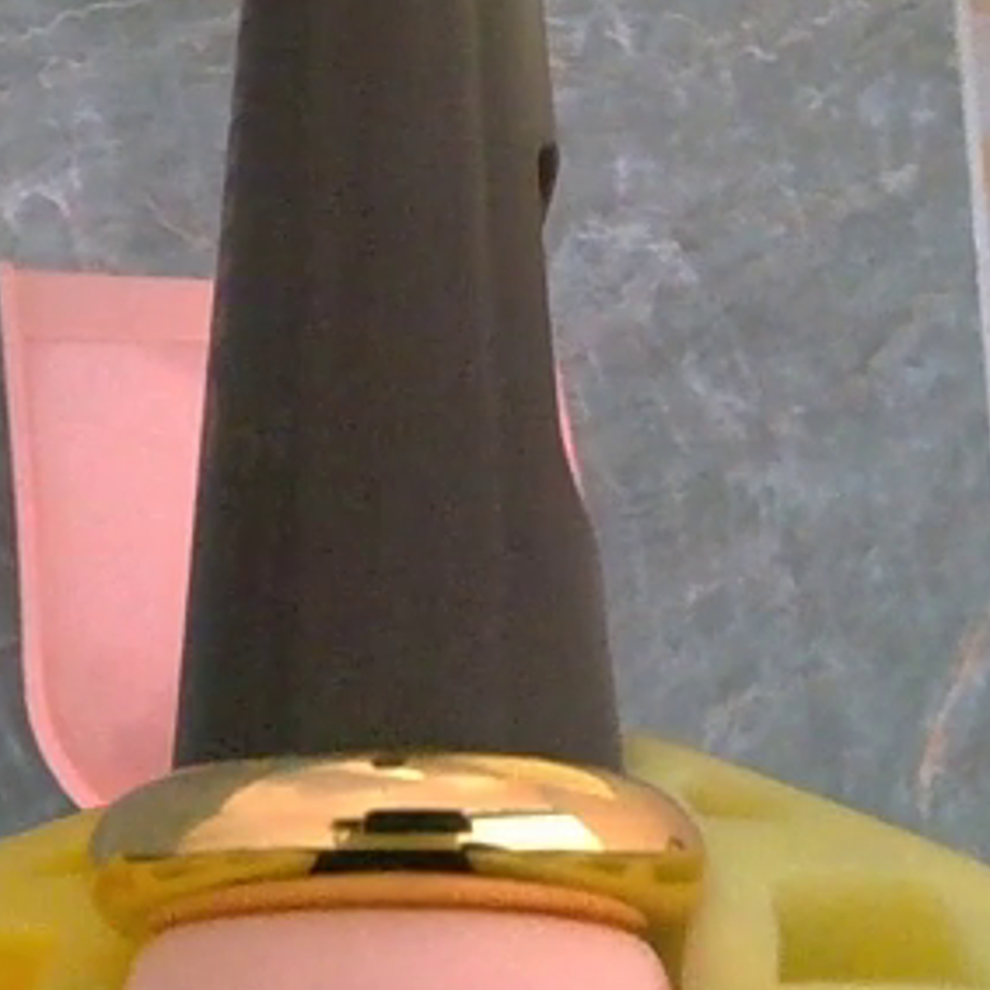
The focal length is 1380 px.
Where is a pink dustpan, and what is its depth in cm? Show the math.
Pixel: (103, 355)
Edges: (67, 790), (105, 277)
Size in the image = √((105 − 67)² + (790 − 277)²) = 514 px
Actual size ≈ 11.2 cm
Distance from the camera = focal length × actual size ÷ size in the image = 1380 × 11.2 ÷ 514 = 30.1 cm
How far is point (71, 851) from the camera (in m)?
0.074
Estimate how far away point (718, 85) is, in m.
0.428
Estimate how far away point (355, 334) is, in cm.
7.6
